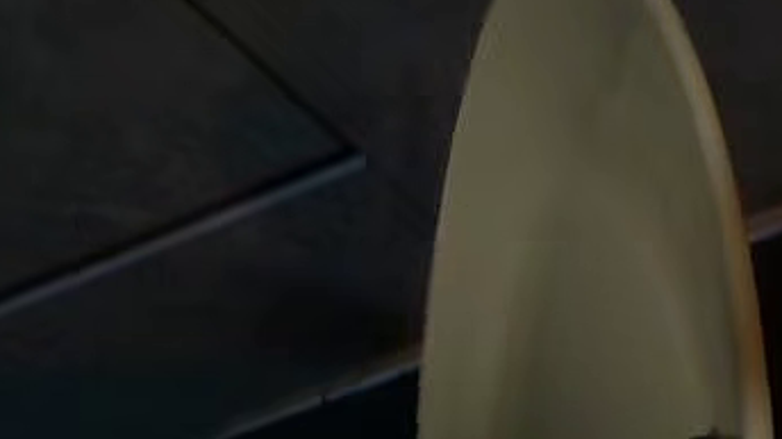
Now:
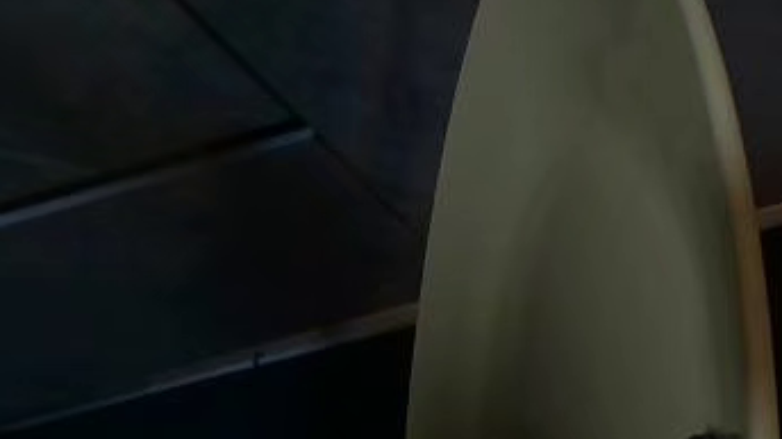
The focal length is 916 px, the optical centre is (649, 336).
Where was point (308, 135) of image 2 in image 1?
[361, 162]
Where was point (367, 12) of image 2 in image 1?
[411, 38]
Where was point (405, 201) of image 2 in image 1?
hidden
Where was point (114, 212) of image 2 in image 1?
[187, 258]
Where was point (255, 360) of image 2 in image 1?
[324, 397]
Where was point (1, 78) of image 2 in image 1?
[80, 137]
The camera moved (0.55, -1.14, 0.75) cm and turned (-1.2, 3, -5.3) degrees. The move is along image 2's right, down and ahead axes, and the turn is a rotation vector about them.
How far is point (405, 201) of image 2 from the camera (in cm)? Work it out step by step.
Same point in image 1: hidden, so can't triangulate
Depth by eye ≈ 46.6 cm
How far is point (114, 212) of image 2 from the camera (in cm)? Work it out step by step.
Same point in image 1: (187, 258)
Lens distortion: small
With the camera's turn undone = (187, 258) rotated by (1.2, -3, 5.3) degrees = (134, 190)
Disparity in y = 190 − 212 = -22 px
Pixels from centre = 190 − 336 = -146 px
Depth = (focal length × move down − pixels from centre × move ahead) ÷ disparity = (916 × (-1.14) − (-146) × 0.75) ÷ (-22) = (-1044.24 − (-109.5)) ÷ (-22) = -934.74 ÷ (-22) = 42.5 cm
